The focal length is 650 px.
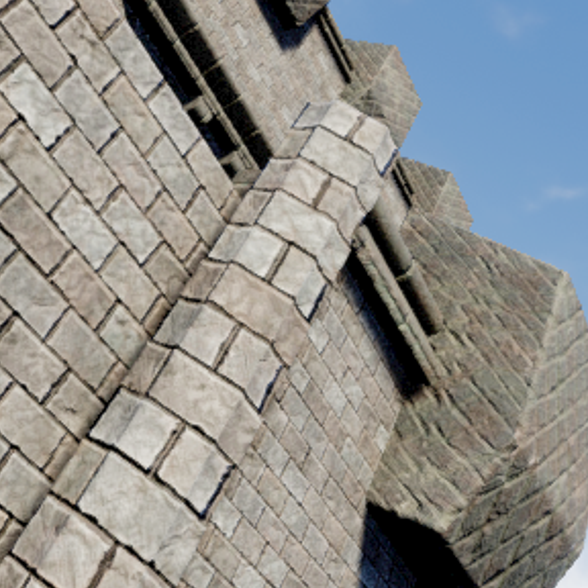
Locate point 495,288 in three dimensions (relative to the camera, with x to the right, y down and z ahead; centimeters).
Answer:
(126, -9, 462)

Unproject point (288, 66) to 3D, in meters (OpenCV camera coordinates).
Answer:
(-0.06, -3.47, 9.63)

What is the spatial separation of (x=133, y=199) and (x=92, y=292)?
0.48 m

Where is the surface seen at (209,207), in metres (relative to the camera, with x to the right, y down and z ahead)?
(-0.45, -0.46, 3.39)

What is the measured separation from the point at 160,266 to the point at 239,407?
76cm

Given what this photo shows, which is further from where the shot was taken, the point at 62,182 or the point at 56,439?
the point at 56,439

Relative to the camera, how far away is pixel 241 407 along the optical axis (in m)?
2.93

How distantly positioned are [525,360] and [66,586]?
2.83m

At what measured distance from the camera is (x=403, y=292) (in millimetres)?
4299

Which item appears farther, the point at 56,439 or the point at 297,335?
the point at 297,335

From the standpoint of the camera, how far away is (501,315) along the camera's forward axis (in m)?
4.48

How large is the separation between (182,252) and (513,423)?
80.5 inches

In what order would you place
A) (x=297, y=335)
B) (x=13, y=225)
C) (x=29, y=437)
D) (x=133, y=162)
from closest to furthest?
(x=13, y=225) → (x=29, y=437) → (x=133, y=162) → (x=297, y=335)

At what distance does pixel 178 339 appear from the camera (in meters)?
2.93

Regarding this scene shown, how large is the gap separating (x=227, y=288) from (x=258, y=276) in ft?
0.53

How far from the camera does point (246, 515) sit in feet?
10.5

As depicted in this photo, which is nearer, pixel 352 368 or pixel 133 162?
pixel 133 162

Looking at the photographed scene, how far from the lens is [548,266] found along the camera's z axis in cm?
457

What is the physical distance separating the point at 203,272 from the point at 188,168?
0.54m

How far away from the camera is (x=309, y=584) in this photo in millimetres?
3709

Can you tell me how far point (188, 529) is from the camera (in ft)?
9.03

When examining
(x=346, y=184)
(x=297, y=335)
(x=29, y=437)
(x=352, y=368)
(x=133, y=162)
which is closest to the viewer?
(x=29, y=437)

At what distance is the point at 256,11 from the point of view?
8896mm
